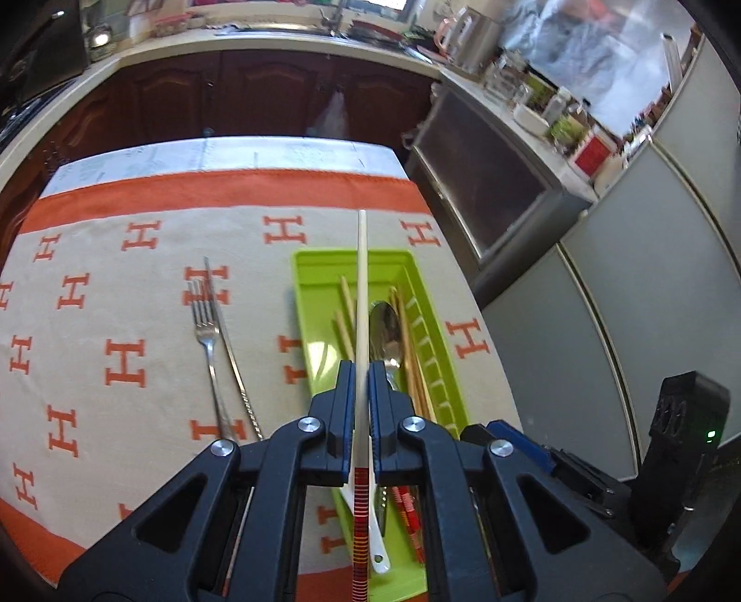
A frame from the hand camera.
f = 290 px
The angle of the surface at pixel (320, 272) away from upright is 9°.
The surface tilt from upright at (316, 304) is 89°.
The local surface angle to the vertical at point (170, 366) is 90°.
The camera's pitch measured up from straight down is 35°.
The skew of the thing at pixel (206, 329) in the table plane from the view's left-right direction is 65°.
